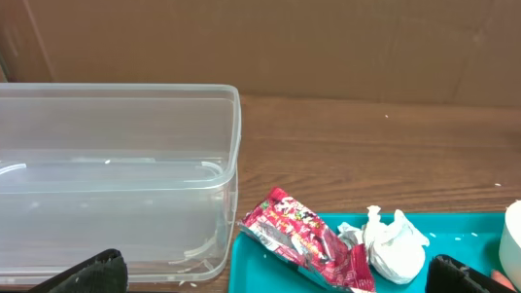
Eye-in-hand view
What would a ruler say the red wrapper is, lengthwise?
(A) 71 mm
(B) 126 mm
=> B
